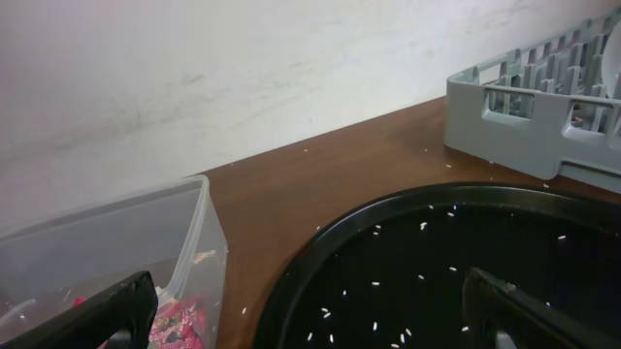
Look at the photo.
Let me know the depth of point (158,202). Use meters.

0.339 m

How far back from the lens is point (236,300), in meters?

0.324 m

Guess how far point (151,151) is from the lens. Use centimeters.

58.3 cm

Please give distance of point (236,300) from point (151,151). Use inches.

15.0 in

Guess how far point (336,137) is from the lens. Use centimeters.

62.2 cm

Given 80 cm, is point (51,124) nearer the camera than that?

Yes

